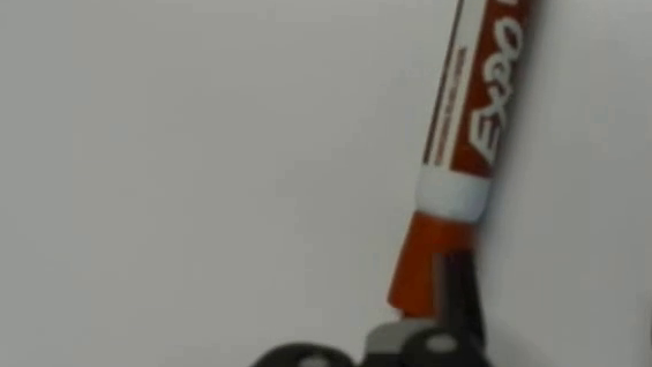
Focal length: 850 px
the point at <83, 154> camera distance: 0.236m
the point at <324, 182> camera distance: 0.216m
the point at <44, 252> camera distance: 0.240m
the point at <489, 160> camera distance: 0.189m
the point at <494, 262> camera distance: 0.202m
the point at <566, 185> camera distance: 0.197m
